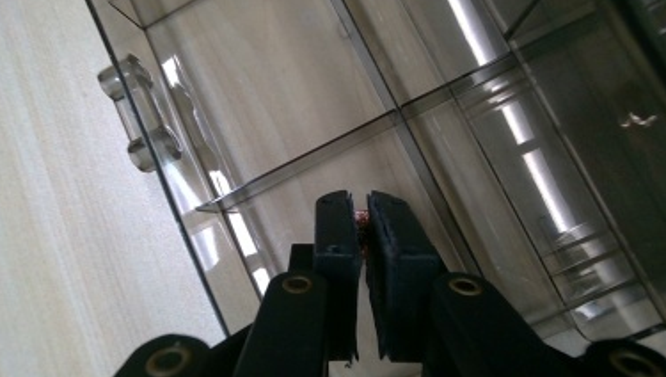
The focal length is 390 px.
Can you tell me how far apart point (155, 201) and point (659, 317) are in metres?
0.163

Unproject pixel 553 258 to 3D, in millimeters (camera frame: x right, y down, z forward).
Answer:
(68, 22, 120)

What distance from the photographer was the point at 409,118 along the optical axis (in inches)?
4.97

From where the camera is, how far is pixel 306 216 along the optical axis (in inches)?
5.00

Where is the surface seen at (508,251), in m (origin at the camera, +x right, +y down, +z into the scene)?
(0.055, 0.020, 0.121)

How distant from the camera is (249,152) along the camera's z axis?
0.426 feet

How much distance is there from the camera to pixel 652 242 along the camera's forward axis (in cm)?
11.8

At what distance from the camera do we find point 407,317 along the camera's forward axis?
0.075 m

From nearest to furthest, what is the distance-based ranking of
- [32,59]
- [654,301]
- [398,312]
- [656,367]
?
[656,367] < [398,312] < [654,301] < [32,59]

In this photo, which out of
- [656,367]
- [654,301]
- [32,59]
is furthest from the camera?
[32,59]

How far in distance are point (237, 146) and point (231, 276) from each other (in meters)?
0.044

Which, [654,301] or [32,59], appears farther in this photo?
[32,59]

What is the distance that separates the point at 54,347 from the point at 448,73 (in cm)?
16.3

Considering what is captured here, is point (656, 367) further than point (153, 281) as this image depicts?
No

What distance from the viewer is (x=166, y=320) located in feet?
0.419

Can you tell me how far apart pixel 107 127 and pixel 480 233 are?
0.132 metres

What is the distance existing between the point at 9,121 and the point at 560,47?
192 mm

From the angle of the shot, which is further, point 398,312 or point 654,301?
point 654,301

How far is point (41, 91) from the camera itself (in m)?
0.138

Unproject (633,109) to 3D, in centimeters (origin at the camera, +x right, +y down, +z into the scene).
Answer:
(9.2, -2.4, 12.1)

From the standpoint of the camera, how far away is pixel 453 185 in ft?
0.406

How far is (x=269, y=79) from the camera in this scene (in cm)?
13.1

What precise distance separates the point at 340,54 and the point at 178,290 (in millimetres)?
96
